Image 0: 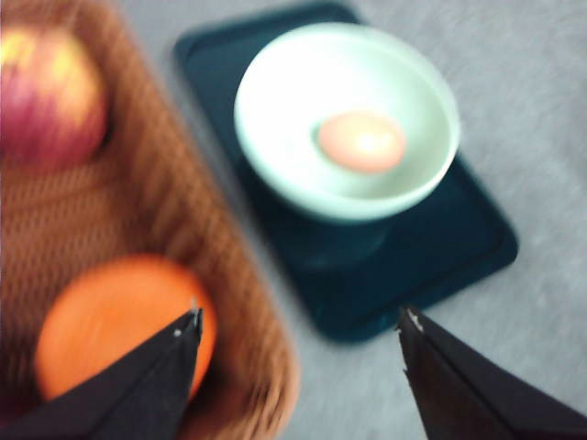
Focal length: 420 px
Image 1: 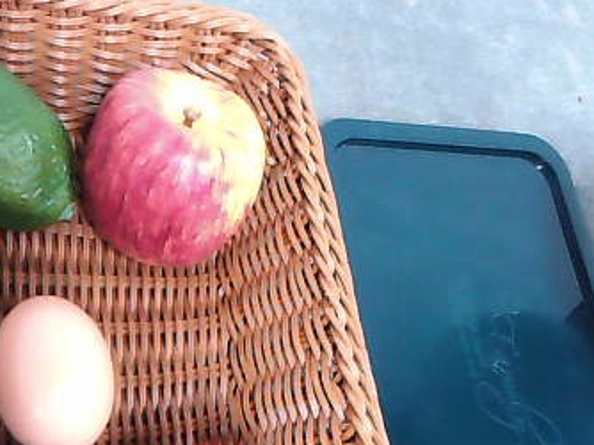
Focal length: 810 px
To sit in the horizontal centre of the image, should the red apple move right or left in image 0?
right
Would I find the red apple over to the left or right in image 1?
left
